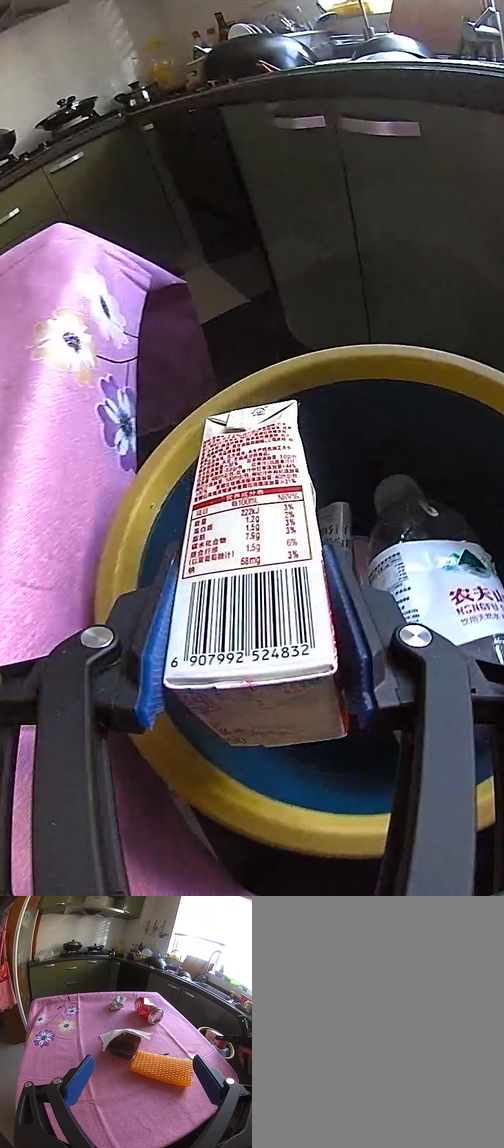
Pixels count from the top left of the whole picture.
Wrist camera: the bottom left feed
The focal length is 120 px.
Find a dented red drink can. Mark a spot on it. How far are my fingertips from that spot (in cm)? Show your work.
Where the fingertips would meet: at (143, 1054), depth ≈ 13.1 cm
Dented red drink can: at (149, 1010), depth ≈ 38.2 cm
Forward = object depth − fingertip depth = 38.2 − 13.1 = 25.1 cm
Right of the fingertips ≈ 2.0 cm
Down from the fingertips ≈ -7.4 cm
Distance = √(forward² + right² + down²) = √(25.1² + 2.0² + (-7.4)²) = 26.2 cm
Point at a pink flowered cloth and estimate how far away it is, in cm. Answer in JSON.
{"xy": [124, 1105], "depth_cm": 17.7}
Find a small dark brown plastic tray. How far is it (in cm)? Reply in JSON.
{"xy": [124, 1045], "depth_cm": 28.2}
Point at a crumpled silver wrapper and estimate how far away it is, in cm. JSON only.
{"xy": [117, 1002], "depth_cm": 42.3}
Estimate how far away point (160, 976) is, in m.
1.052
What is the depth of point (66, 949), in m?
1.251
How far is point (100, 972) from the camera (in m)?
1.633
